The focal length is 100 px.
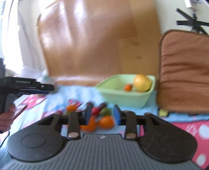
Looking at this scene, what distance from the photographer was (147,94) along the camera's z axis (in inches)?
8.23

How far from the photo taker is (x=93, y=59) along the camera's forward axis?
0.442 metres

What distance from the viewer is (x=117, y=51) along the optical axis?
373 millimetres

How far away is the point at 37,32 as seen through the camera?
1.794ft

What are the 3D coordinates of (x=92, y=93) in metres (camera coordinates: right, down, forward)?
(-0.040, 0.035, 0.383)

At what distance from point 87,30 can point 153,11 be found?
28.0cm

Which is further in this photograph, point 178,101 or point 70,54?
point 70,54

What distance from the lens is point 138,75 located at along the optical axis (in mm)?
320

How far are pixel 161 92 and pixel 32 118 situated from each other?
450mm

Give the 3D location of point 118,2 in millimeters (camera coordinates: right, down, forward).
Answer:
(60, -302, 262)

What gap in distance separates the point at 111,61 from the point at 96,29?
0.150m

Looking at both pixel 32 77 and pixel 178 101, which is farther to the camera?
pixel 32 77

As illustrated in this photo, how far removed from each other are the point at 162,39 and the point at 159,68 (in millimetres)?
109

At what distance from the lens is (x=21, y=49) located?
0.562 m

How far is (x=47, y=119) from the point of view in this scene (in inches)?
2.84

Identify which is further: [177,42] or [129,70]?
[129,70]

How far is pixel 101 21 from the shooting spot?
1.080ft
